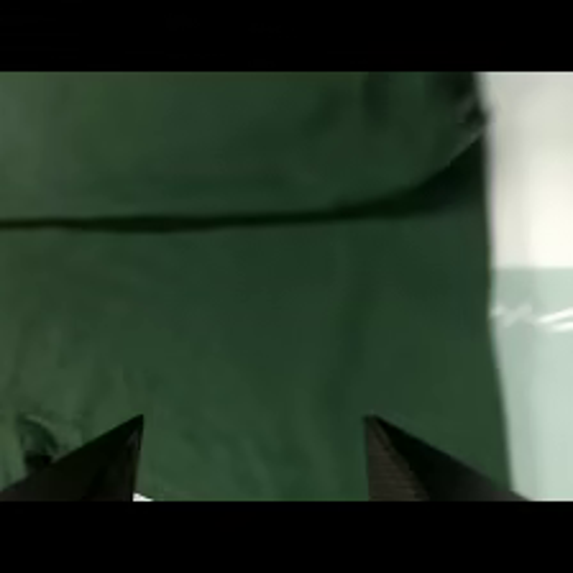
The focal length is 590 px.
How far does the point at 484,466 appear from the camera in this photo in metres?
0.254

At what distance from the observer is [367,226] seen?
252 mm

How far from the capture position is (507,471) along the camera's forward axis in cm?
24.9

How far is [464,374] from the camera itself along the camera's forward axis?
0.247 m

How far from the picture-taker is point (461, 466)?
0.152 meters

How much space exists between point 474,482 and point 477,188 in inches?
4.86

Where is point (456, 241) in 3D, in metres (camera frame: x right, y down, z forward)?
(0.082, -0.030, 0.232)

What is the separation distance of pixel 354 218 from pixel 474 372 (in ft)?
0.269

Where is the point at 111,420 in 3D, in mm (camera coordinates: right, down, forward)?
(-98, 73, 417)

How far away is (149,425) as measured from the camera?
15.66 inches

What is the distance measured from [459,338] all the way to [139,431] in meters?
0.137

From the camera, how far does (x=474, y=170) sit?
0.220 m

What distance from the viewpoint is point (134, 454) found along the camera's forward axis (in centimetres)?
18.3

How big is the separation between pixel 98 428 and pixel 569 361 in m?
0.314

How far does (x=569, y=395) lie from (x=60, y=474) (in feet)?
0.609

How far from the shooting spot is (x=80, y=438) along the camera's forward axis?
43.6cm

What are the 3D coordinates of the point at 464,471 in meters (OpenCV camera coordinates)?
(0.054, 0.039, 0.148)
